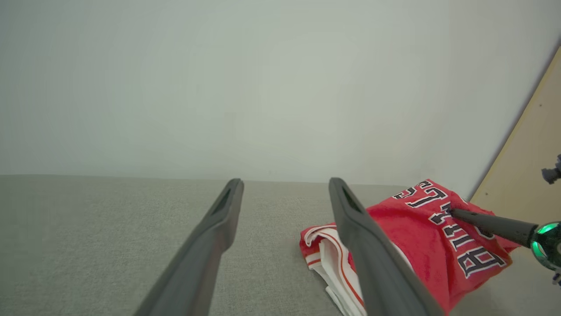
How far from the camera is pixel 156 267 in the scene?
0.215 meters

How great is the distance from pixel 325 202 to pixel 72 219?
1.233ft

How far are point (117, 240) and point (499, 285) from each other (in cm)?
51.7

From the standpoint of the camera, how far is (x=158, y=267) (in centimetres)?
21.6

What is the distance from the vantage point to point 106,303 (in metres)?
0.176

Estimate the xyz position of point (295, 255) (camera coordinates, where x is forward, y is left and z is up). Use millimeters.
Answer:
(266, -20, -128)

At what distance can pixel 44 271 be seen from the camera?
0.621 ft

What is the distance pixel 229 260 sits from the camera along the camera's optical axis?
9.44 inches

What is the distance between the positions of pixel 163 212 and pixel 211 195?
0.078 m

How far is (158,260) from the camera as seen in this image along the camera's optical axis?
0.732 ft

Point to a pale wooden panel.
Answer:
[526, 167]

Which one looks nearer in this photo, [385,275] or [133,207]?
[385,275]

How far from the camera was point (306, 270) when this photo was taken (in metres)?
0.249

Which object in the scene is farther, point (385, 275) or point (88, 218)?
point (88, 218)

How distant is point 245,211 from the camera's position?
330 mm

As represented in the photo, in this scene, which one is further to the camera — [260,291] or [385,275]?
[260,291]

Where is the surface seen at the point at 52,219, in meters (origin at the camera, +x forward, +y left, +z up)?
(0.251, 0.283, -0.082)

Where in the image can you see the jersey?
[420,236]

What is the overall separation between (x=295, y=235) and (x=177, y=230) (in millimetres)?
155
